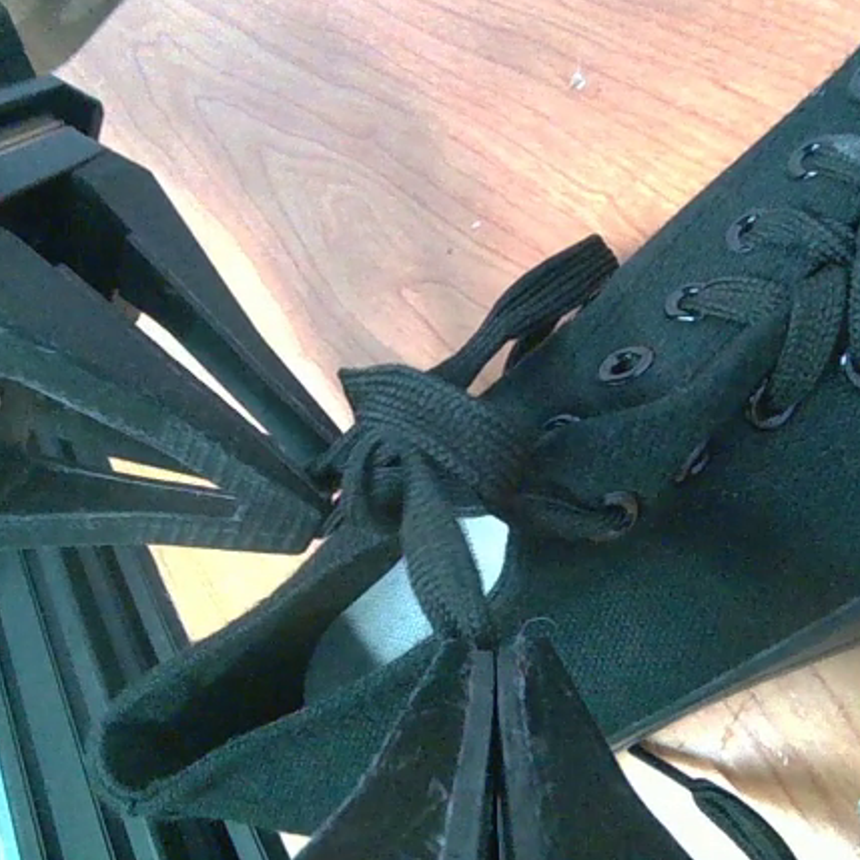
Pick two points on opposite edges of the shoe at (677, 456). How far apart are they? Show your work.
Actual size ≈ 8.4 cm
Edges: (548, 263), (812, 658)
Size in the image = √((812 − 548)² + (658 − 263)²) = 475 px
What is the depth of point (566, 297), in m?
0.151
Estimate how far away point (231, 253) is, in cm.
29.3
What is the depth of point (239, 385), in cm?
15.2
